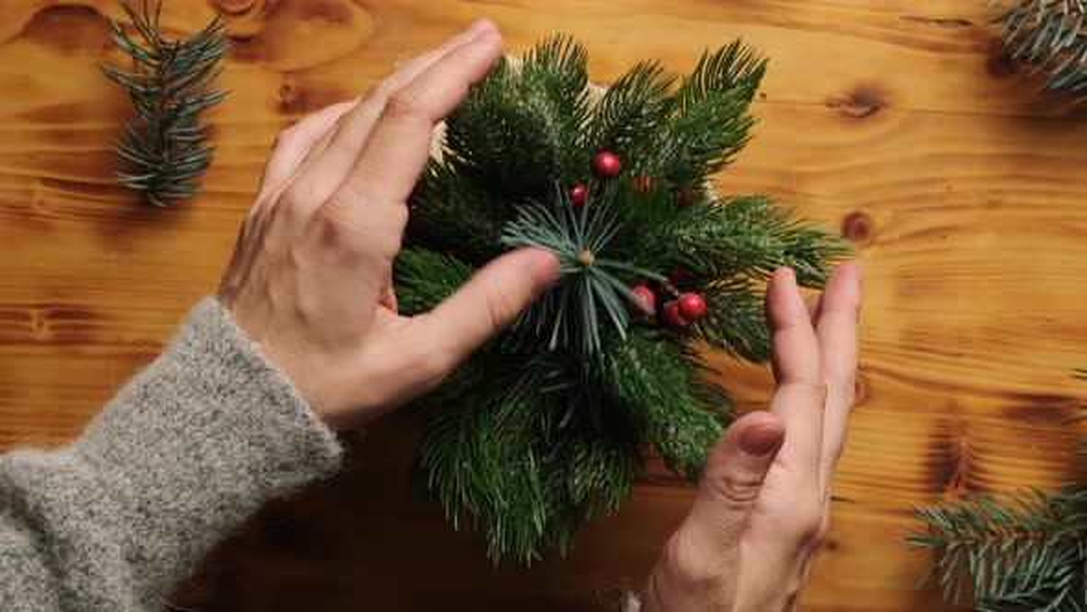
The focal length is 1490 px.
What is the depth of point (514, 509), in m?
0.665
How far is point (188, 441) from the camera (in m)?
0.628
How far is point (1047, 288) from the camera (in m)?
0.825
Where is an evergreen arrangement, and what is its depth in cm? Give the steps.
Position in the image: (608, 288)
Edges: (513, 557), (656, 63)
Span in the image = √((656 − 513)² + (557 − 63)²) = 514 px
Physical span ≈ 23.0 cm
Distance = focal length × physical span ÷ span in the image = 1490 × 23.0 ÷ 514 = 66.7 cm
